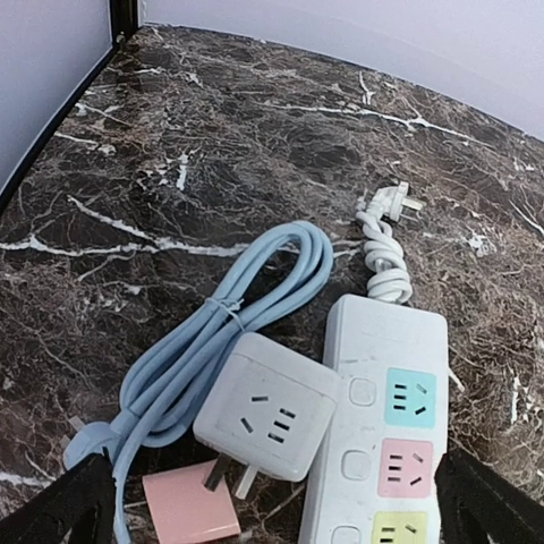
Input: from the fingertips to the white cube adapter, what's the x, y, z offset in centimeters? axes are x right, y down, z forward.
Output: (-0.6, 1.1, 7.4)
